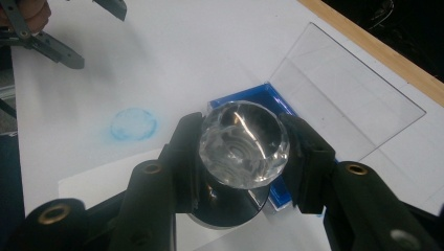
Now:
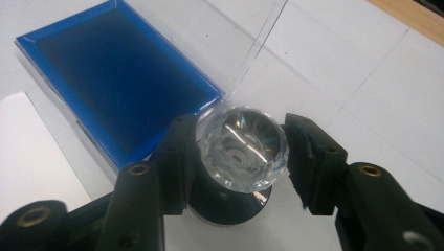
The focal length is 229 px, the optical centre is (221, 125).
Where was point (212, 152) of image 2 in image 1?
moved
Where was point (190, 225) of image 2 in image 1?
out of view
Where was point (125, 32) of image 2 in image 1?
[273, 109]
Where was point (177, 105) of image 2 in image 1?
hidden
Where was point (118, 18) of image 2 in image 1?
[268, 97]
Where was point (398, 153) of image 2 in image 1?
out of view
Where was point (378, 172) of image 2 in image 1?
on the gripper
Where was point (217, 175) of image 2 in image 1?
moved
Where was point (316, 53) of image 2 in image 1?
[407, 149]
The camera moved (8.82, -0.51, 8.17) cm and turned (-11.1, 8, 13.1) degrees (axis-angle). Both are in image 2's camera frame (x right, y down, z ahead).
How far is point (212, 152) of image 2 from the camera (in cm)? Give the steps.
Same point in image 1: it moved, so can't triangulate
Depth by eye ≈ 8.1 cm
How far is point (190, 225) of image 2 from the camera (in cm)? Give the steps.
Same point in image 1: out of view, so can't triangulate
Depth by eye ≈ 13.6 cm
